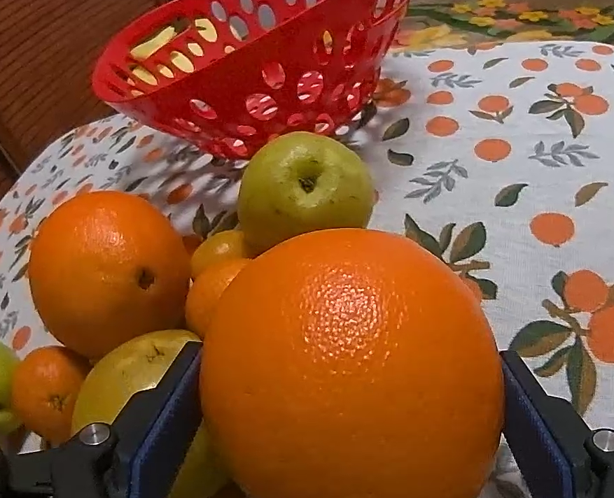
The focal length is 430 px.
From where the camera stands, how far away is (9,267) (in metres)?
0.331

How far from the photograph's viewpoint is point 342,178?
0.163 metres

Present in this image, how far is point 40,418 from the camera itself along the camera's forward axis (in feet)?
0.513

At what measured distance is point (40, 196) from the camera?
1.344ft

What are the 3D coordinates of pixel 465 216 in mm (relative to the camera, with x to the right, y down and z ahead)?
(75, -15, 196)

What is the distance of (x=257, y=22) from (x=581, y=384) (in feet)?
1.240

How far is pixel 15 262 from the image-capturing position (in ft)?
1.091

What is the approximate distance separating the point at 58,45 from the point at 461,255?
3.560 ft

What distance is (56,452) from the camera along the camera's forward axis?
0.069 meters

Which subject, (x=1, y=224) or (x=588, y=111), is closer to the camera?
(x=588, y=111)

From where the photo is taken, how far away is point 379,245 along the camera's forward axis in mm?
98

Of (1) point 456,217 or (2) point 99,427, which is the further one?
(1) point 456,217

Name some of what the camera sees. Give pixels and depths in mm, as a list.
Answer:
- tablecloth (606, 203): 169 mm

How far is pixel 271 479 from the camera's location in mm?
81

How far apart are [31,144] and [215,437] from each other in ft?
3.259

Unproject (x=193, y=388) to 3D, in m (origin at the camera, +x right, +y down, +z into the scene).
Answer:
(-0.029, 0.036, 0.104)

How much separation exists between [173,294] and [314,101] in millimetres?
130

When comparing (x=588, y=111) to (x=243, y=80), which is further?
(x=588, y=111)
